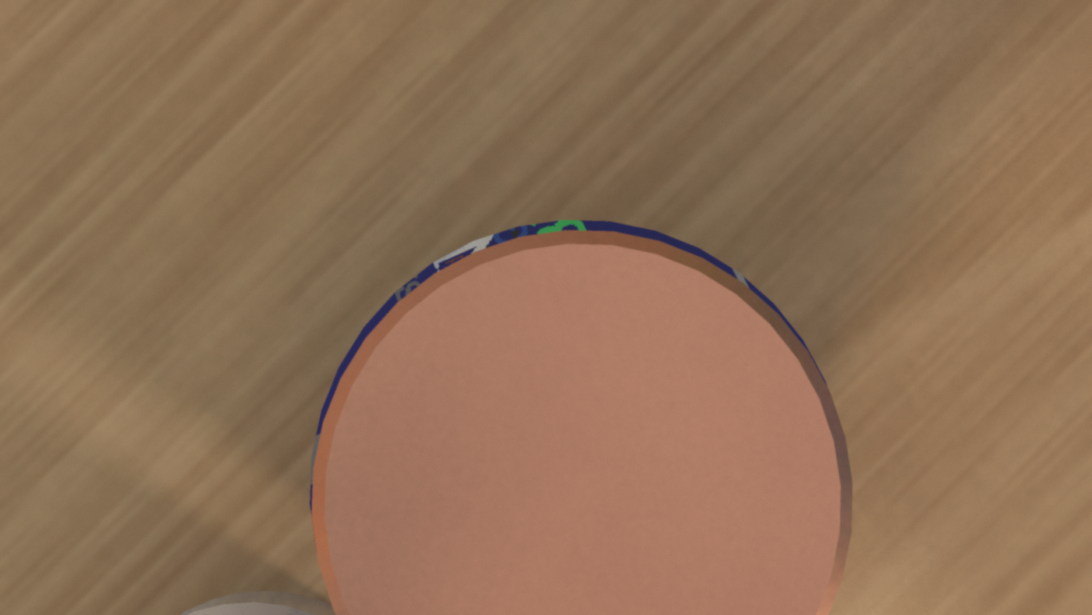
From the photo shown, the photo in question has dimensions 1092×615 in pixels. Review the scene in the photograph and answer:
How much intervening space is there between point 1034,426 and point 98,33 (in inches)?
8.32

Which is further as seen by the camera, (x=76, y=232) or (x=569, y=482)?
(x=76, y=232)

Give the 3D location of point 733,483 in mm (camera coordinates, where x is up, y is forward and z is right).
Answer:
(-23, 192, 25)

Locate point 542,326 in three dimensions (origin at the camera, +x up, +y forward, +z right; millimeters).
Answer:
(-3, 193, 0)

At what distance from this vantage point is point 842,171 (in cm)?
30.4

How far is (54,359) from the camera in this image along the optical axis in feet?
0.993

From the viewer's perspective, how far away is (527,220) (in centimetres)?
30.4

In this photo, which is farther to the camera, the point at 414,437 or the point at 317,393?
the point at 317,393

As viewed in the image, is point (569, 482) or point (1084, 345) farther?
point (1084, 345)

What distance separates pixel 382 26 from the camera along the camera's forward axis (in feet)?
1.002

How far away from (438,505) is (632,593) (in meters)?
0.028

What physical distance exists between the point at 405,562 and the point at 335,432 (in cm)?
1.9

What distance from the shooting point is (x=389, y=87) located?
0.305m

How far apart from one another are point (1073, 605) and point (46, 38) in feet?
0.799

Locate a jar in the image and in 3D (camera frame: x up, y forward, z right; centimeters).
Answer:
(580, 439), at (-1.7, 19.2, 0.5)

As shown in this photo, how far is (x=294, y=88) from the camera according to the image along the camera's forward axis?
305mm

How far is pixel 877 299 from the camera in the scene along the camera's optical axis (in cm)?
30.3

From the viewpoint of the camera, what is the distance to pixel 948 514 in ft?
0.990
